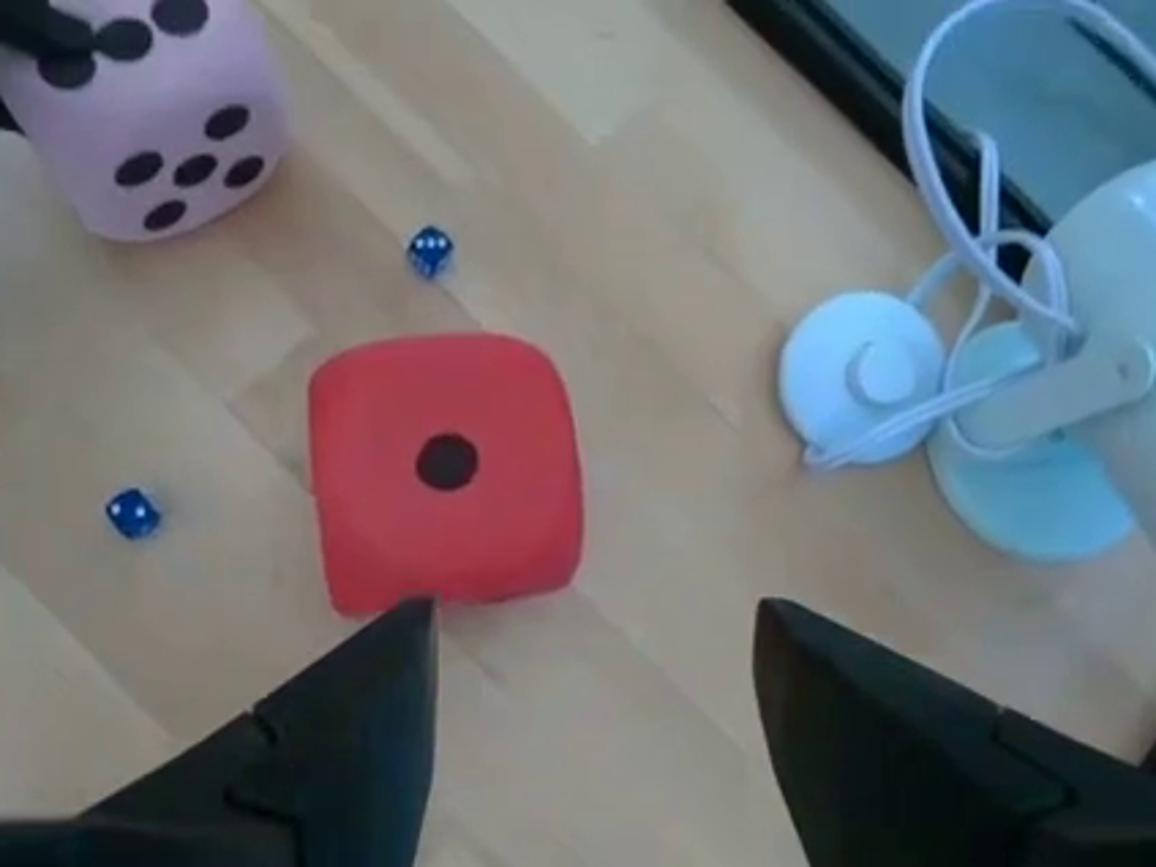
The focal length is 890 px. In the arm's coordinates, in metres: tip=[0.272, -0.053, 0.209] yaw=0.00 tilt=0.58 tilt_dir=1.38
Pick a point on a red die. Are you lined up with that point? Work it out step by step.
Red die: at (445, 511)
Going straight down, the gripper lands at: (474, 661)
Gap right in the image: about -0.015 m
Gap up in the image: about 0.041 m
Image right, in the arm's axes = (cos(yaw), sin(yaw)) = (cos(0.00), sin(0.00)) = (1.000, 0.000)
Image up, in the arm's axes = (-sin(yaw), cos(yaw)) = (0.000, 1.000)
Move = gap right * image right + gap up * image up = -0.015 * (1.000, 0.000) + 0.041 * (0.000, 1.000) = (-0.015, 0.041) m
Goal = tip + move = (0.272, -0.053) + (-0.015, 0.041) = (0.257, -0.012) m
Length of the move = sqrt((-0.015)^2 + 0.041^2) = 0.044 m
Lined up (within 0.02 m)? 0.044 >= 0.02, so no
